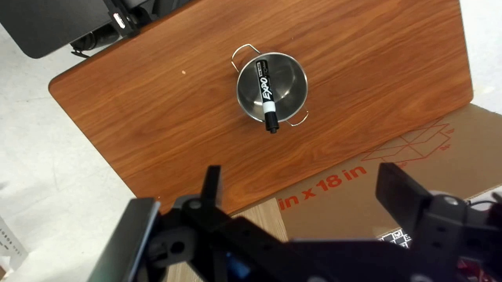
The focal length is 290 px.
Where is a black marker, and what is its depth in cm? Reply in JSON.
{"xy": [262, 65], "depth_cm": 40.0}
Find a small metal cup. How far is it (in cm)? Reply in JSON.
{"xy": [288, 77], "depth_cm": 43.8}
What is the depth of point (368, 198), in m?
0.416
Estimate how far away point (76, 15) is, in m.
0.407
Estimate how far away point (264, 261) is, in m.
0.078
